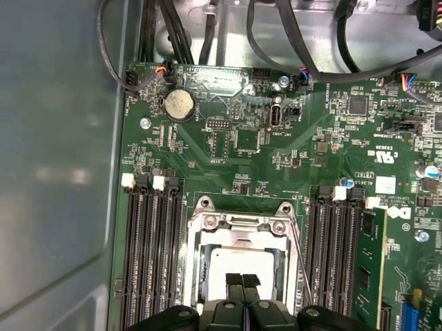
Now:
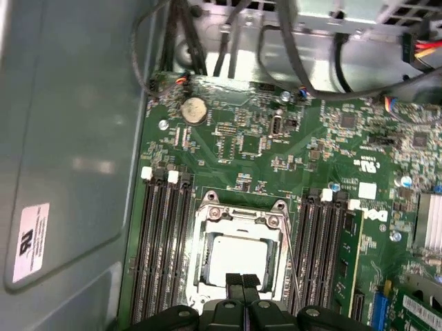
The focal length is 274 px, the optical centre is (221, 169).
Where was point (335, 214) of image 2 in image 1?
[351, 215]
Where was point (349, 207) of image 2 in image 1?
[367, 206]
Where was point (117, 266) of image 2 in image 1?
[101, 290]
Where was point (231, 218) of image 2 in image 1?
[230, 226]
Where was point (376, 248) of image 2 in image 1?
[399, 251]
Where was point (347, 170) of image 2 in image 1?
[360, 163]
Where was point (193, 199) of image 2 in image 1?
[185, 207]
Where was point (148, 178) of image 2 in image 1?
[130, 186]
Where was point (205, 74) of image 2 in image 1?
[190, 63]
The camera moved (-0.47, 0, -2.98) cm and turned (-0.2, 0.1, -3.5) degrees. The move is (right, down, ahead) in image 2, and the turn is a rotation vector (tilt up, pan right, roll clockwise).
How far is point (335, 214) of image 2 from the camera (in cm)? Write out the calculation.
Match in image 1: (351, 215)
Lens distortion: small
Without the rotation = (351, 215) rotated by (0.2, -0.1, 3.5) degrees = (347, 222)
Parallax in x = 347 - 335 = 12 px
Pixels from centre = 347 - 221 = 126 px
Depth = (focal length · move right - pixels from centre · move ahead) / parallax = (274 · (-0.47) - 126 · (-2.98)) / 12 = (-128.78 - (-375.48)) / 12 = 246.7 / 12 = 20.6 cm
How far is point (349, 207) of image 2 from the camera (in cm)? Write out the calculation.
Match in image 1: (367, 206)
Lens distortion: small
Without the rotation = (367, 206) rotated by (0.2, -0.1, 3.5) degrees = (364, 214)
Parallax in x = 364 - 349 = 15 px
Pixels from centre = 364 - 221 = 143 px
Depth = (focal length · move right - pixels from centre · move ahead) / parallax = (274 · (-0.47) - 143 · (-2.98)) / 15 = (-128.78 - (-426.14)) / 15 = 297.36 / 15 = 19.8 cm
